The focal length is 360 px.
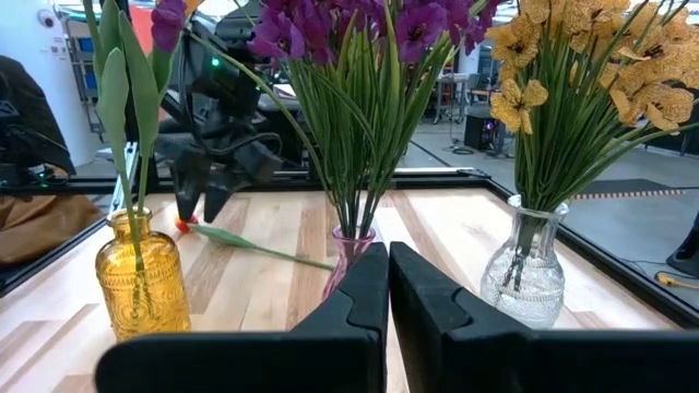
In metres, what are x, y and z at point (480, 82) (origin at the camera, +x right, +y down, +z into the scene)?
(1.751, -1.600, 4.832)

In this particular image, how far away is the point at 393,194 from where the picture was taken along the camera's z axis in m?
0.76

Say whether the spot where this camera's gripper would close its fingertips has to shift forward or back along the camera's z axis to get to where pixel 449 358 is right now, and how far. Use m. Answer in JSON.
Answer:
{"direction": "back", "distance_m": 0.054}

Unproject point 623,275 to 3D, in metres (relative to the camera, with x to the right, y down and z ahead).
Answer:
(0.346, 0.098, 0.447)

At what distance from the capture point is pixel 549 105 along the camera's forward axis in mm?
270

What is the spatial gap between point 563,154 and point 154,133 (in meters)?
0.32

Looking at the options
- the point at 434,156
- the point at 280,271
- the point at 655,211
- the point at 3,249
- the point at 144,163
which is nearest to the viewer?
the point at 144,163

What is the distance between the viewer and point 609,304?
400mm

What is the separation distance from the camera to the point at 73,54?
3.65m

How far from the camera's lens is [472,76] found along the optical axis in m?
4.86

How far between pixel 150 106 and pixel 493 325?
0.28m

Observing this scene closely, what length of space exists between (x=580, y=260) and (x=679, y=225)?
10.686ft

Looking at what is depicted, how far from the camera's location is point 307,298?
40.4 cm

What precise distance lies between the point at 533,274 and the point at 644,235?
3075mm

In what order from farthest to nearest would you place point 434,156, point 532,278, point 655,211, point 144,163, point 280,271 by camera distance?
point 434,156
point 655,211
point 280,271
point 532,278
point 144,163

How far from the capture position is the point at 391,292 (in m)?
0.09

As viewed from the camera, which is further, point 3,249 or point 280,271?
point 3,249

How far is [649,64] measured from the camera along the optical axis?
219 millimetres

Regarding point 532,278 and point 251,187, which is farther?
point 251,187

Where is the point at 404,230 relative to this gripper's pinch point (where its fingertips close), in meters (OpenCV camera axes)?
(0.076, 0.034, 0.476)

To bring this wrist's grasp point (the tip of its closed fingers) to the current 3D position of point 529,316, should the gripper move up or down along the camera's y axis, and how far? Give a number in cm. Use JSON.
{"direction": "down", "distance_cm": 9.2}

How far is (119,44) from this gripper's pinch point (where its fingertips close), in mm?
244

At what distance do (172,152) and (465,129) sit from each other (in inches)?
192.52

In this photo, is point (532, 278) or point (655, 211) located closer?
point (532, 278)

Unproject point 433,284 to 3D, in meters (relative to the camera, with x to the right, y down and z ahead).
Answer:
(0.017, 0.018, 0.075)

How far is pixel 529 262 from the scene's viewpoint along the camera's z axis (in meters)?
0.33

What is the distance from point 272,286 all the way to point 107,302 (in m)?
0.17
